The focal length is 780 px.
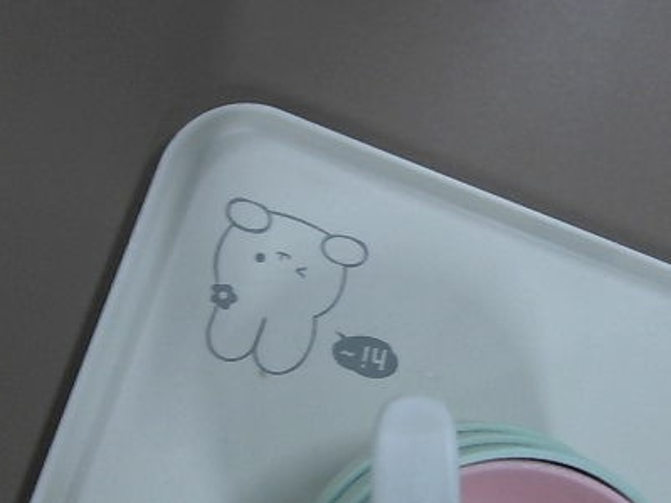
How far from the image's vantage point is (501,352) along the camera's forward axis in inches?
13.00

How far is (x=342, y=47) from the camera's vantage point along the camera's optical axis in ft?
1.05

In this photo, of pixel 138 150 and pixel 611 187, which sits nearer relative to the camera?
pixel 138 150

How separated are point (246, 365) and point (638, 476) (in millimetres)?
180

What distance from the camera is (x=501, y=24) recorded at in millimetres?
330

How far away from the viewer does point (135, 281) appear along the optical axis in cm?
30.3

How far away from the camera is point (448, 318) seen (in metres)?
0.33

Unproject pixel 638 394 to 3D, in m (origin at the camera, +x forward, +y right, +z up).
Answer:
(0.340, 0.134, -0.063)

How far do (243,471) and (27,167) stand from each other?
0.475 feet

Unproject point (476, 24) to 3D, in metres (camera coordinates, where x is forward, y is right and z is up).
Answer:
(0.328, 0.059, 0.095)

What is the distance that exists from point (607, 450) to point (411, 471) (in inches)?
8.75

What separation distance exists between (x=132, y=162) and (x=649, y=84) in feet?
0.73

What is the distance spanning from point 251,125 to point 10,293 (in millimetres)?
112

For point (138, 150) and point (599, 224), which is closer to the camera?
point (138, 150)

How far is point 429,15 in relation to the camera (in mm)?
325

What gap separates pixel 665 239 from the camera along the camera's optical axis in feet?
1.12

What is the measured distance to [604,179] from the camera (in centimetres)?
33.8

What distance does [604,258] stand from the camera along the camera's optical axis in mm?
335

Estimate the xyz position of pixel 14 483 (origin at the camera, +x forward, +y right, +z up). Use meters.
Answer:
(0.302, -0.123, -0.089)

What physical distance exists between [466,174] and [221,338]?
0.401 feet

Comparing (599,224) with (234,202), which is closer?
(234,202)
